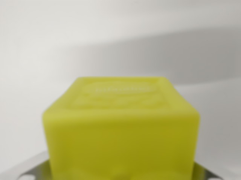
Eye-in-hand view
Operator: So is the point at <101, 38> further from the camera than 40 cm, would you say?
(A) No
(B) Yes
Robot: A
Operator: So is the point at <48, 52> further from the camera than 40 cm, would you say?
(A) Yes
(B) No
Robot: B
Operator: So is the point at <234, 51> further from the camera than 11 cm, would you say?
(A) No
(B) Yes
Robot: B
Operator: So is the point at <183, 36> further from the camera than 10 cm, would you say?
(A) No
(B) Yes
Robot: B
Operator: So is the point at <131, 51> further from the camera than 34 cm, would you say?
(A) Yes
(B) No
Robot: B
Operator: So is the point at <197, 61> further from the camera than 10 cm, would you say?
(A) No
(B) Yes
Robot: B
